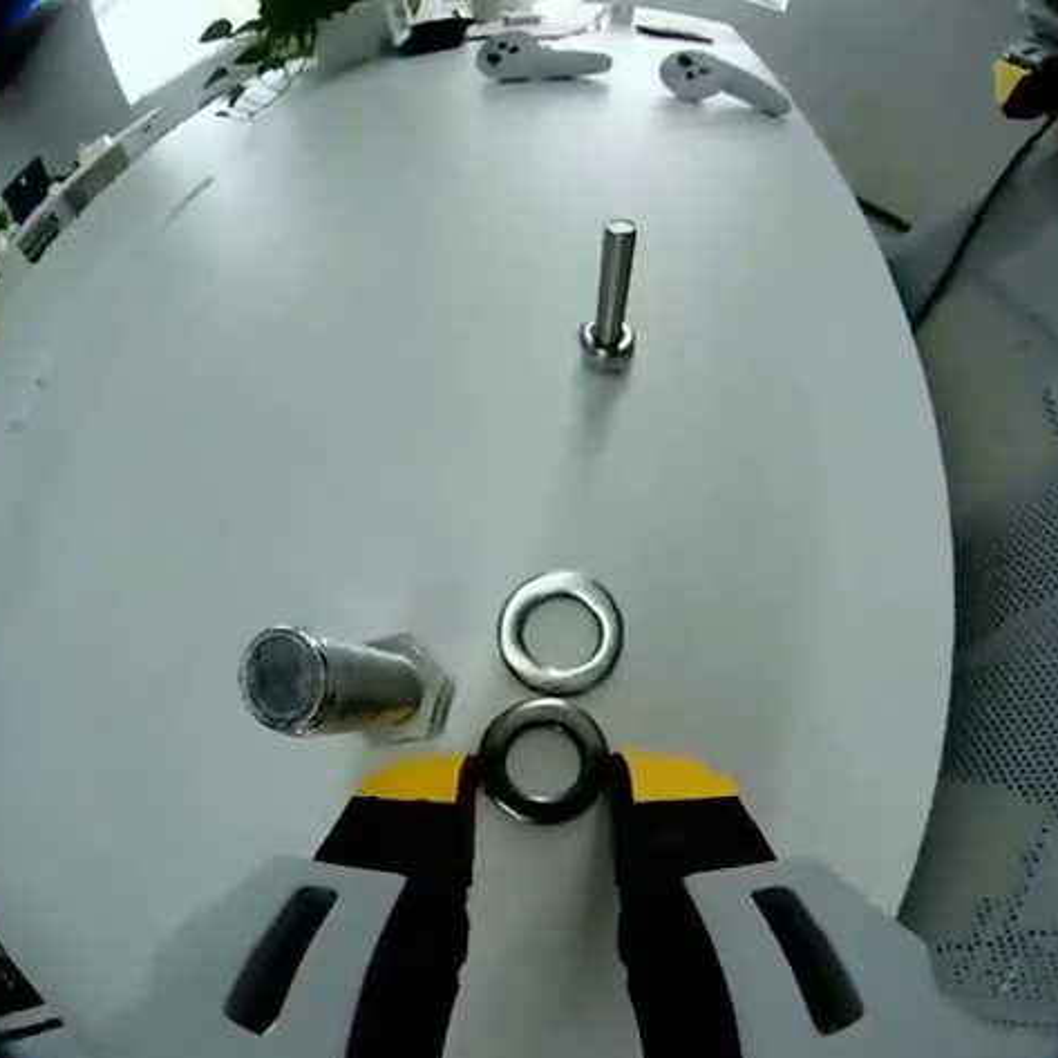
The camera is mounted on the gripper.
1. The washer near [562, 582]: how wide?
Options: 4 cm | 10 cm | 7 cm | 5 cm
4 cm
